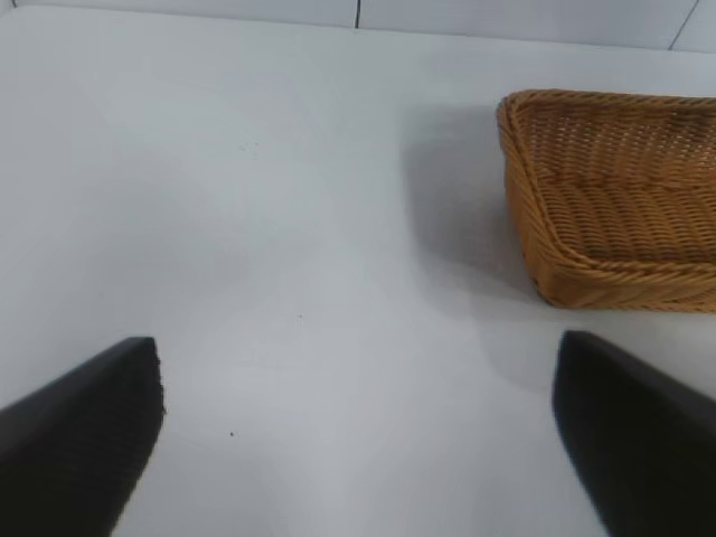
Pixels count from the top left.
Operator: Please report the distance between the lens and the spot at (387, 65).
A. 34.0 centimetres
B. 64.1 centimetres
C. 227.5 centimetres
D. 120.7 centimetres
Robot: B
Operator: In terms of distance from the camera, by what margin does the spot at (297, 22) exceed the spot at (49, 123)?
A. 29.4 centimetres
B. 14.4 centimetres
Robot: B
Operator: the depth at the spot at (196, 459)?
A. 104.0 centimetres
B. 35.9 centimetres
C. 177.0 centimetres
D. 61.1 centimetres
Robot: B
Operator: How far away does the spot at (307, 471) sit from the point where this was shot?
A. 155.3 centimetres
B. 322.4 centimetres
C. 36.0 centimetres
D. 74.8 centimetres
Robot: C
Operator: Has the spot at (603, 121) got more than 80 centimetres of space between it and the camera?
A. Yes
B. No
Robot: B
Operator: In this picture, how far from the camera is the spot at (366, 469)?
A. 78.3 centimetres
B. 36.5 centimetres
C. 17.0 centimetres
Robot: B
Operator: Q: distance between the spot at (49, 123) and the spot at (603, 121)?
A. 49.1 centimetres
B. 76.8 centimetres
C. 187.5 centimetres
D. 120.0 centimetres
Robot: A
